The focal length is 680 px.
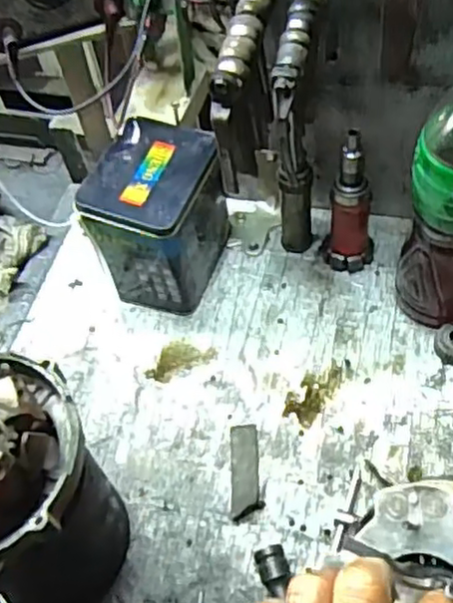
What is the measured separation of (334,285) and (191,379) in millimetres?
170

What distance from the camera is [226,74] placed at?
0.47 metres

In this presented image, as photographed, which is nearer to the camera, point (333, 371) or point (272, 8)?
point (272, 8)

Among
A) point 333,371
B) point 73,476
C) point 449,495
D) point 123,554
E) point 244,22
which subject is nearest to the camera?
point 449,495

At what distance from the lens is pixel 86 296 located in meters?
0.70

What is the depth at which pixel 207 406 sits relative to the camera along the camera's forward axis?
2.014ft

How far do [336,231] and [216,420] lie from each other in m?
0.21

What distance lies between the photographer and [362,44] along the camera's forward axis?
554 mm

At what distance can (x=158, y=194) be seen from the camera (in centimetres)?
59.5

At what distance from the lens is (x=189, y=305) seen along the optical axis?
675 mm

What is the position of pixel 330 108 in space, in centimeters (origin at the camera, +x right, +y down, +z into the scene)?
(9.4, -17.5, 61.2)

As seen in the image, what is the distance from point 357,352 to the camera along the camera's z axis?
2.056 feet

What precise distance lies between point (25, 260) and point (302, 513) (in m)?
0.40

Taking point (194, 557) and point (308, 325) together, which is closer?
point (194, 557)

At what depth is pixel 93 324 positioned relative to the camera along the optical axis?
0.68m

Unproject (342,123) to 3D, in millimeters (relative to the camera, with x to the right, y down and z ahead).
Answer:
(107, -164, 622)

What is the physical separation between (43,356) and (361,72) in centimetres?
39.5

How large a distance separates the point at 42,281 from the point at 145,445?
0.754 ft

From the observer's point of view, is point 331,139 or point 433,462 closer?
point 433,462

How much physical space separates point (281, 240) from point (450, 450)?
10.65 inches

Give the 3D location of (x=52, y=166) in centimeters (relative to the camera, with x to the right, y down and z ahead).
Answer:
(-21.9, -17.0, 86.5)

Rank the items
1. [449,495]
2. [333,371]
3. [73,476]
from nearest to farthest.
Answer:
[449,495]
[73,476]
[333,371]

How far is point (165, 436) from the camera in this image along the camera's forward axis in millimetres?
603
